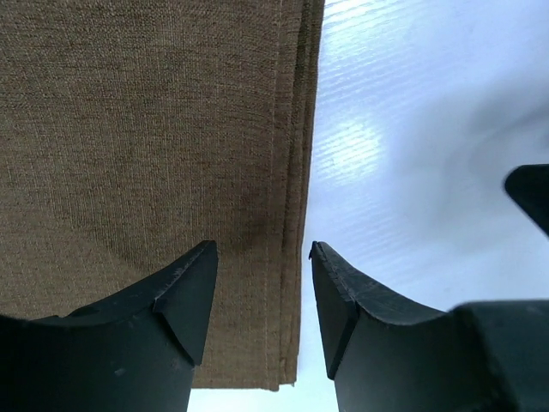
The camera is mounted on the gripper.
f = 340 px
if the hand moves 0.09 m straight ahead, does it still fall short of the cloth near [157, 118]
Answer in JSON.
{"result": false}

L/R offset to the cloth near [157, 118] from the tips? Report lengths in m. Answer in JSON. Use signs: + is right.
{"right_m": -0.047}

